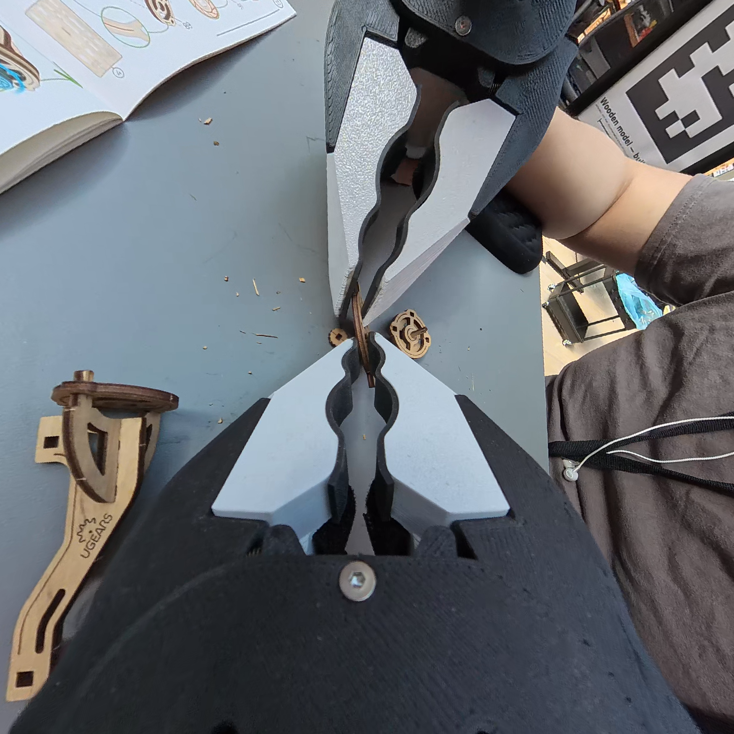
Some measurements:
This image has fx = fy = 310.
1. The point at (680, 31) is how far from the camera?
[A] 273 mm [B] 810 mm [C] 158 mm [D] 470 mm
[D]
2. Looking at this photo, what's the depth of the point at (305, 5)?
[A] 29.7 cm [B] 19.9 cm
[B]
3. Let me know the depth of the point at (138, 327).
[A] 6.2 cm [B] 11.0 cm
[B]
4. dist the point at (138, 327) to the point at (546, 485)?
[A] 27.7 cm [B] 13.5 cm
[B]
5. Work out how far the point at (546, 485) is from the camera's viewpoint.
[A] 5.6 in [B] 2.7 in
[B]
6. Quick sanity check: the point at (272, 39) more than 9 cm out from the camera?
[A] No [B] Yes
[B]
